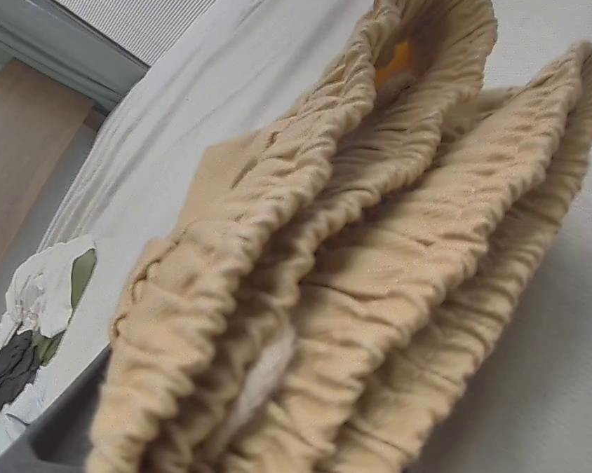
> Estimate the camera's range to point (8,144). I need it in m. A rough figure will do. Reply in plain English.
The z-distance from the camera to point (8,144) is 0.90 m.
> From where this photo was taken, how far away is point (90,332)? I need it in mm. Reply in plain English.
Relative to the camera, point (90,332) sits at a depth of 357 mm.
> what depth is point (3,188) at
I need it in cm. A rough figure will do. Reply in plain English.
The distance from the camera to point (3,188) is 87 cm.
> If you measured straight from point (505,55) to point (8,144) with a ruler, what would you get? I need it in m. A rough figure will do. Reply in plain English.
The vector from point (505,55) to point (8,144) has a length of 1.29 m.
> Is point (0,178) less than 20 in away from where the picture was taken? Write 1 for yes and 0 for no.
0
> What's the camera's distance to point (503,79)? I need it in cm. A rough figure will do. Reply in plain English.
From where the picture was taken, point (503,79) is about 14 cm away.
